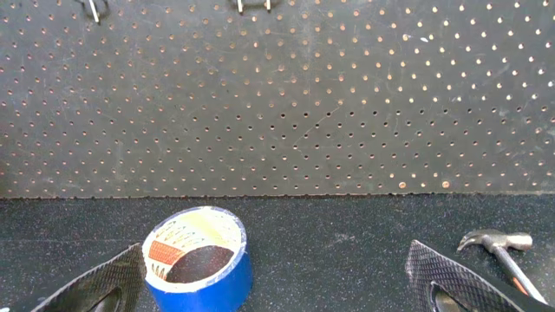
1. Is 30cm more than the distance from the fingertips to the tape roll at x=208, y=282?
[A] No
[B] Yes
B
2. Along the tool's pointing axis, how far past the tip is the hammer at x=494, y=241?
[A] 55.3cm
[B] 12.6cm
[C] 26.4cm
[D] 6.0cm
B
3. For the next grasp on the hammer at x=494, y=241, shift left or shift right?
[A] right
[B] left
A
